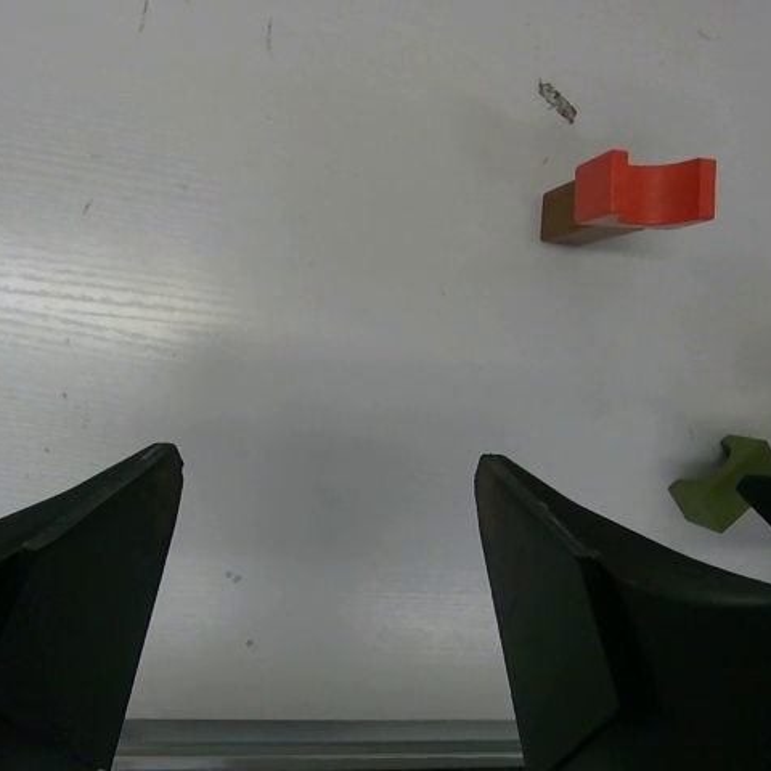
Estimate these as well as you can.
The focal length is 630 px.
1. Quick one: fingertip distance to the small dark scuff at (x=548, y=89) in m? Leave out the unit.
0.326
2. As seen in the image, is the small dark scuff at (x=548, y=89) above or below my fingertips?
Above.
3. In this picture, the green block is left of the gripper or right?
right
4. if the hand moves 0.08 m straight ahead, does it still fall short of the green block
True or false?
True.
